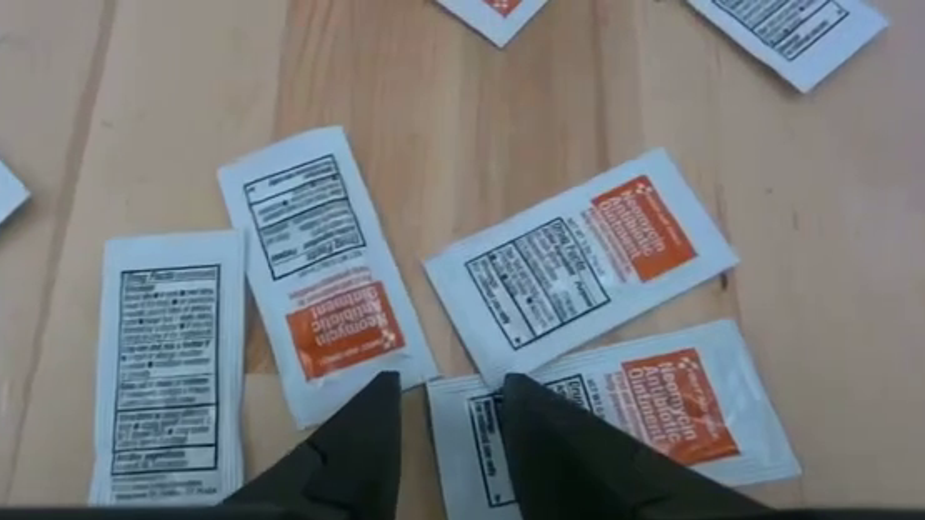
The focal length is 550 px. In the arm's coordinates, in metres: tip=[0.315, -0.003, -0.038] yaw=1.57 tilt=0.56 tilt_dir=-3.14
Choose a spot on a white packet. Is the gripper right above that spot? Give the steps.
White packet: at (325, 280)
Spot straight below the gripper: (455, 392)
Error right in the image ≈ -0.026 m
Error up in the image ≈ 0.023 m
Image right, in the arm's axes = (cos(yaw), sin(yaw)) = (cos(1.57), sin(1.57)) = (0.001, 1.000)
Image up, in the arm's axes = (-sin(yaw), cos(yaw)) = (-1.000, 0.001)
Move = error right × image right + error up × image up = -0.026 × (0.001, 1.000) + 0.023 × (-1.000, 0.001) = (-0.023, -0.026) m
Goal = tip + move = (0.315, -0.003) + (-0.023, -0.026) = (0.292, -0.029) m
Distance to move = √((-0.023)² + (-0.026)²) = 0.035 m
Lined up (within 0.02 m)? 0.035 ≥ 0.02, so no
